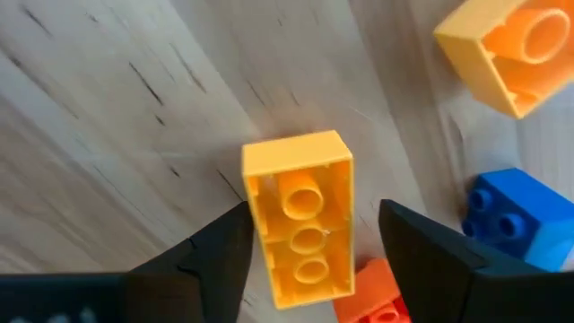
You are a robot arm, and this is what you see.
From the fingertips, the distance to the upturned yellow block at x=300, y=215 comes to 2 cm.
